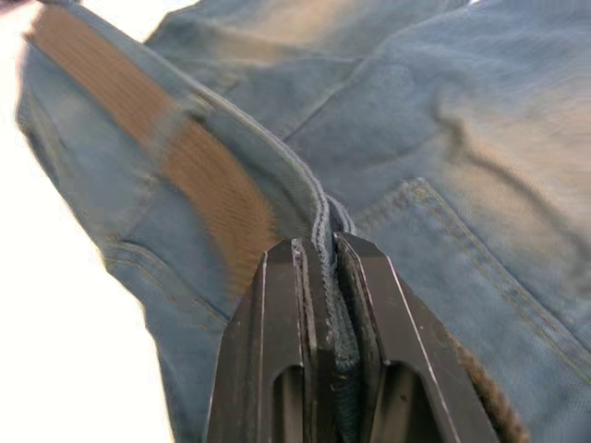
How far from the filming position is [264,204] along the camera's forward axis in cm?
13.1

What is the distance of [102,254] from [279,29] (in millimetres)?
249

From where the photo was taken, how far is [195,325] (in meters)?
0.150

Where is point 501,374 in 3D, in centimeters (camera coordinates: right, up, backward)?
(7.1, -5.3, -12.2)

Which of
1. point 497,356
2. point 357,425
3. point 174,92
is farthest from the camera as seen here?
point 174,92

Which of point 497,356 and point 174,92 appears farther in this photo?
point 174,92

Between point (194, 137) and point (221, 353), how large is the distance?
0.380ft

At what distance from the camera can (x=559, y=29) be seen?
0.196 meters

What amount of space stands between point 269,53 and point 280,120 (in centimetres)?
11.3

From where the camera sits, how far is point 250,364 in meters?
0.054

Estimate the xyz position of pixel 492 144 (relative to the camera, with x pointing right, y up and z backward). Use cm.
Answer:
(9.2, 3.5, -16.7)

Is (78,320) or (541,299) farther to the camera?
(78,320)

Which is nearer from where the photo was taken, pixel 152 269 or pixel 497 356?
pixel 497 356

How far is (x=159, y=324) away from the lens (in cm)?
15.6

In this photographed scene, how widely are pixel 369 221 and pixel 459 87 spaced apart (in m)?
0.090

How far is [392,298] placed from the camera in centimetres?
6.5

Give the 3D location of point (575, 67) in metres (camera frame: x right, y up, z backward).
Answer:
(0.156, 0.084, -0.198)

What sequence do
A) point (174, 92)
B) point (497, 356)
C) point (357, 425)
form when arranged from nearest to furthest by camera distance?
point (357, 425)
point (497, 356)
point (174, 92)

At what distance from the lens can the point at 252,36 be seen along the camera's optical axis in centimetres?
31.7

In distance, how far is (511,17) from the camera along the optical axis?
20.7cm

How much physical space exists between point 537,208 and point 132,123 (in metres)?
0.209

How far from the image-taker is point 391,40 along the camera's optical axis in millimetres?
214

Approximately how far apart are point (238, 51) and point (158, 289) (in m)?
0.211
